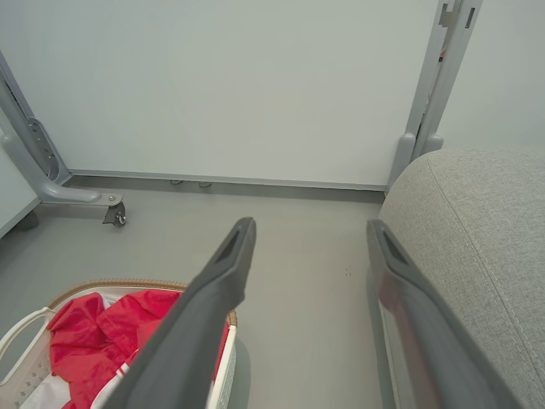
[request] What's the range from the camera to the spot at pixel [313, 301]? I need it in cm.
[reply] 57.6 cm.
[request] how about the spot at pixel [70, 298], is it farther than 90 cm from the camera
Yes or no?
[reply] No.
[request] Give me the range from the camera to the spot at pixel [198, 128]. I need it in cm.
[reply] 71.9 cm.
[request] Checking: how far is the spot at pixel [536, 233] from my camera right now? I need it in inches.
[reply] 9.4 in.
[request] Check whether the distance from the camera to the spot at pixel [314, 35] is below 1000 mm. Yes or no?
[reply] Yes.
